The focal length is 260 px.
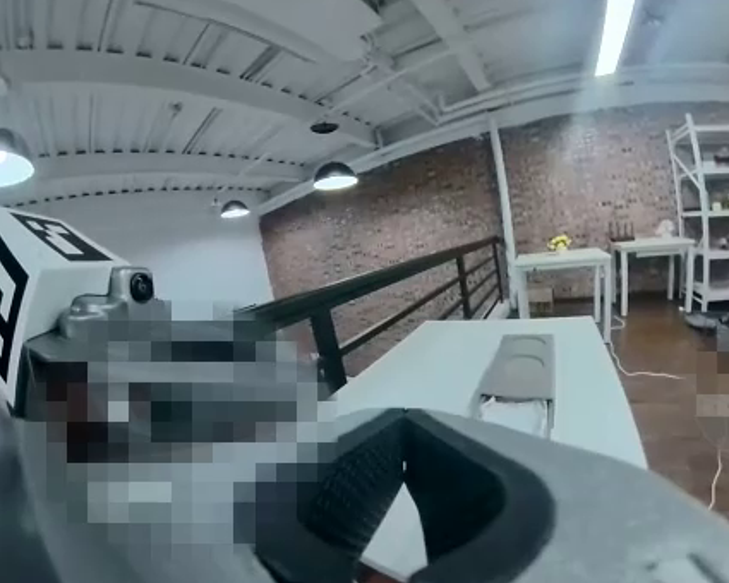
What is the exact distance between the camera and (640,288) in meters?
1.894

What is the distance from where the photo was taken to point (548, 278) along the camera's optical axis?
257.9 centimetres

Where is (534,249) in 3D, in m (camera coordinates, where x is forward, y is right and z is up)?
(2.583, 1.966, 0.480)

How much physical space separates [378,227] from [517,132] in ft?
7.365

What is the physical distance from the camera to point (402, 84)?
2133mm

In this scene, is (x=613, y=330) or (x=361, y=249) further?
(x=361, y=249)

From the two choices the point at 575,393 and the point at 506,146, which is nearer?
the point at 575,393

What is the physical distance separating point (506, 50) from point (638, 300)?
9.823ft

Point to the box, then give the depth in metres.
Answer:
(520, 364), 0.404 metres

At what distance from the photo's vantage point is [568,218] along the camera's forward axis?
88.87 inches

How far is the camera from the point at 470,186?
2805mm

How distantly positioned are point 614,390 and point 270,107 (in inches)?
119.03

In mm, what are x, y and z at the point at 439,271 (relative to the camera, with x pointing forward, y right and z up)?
(3295, 990, 257)

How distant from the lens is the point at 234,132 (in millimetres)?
2821

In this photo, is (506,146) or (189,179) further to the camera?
(189,179)

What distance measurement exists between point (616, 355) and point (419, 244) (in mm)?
2608

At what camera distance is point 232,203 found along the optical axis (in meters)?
3.707

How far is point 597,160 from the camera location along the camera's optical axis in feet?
6.188
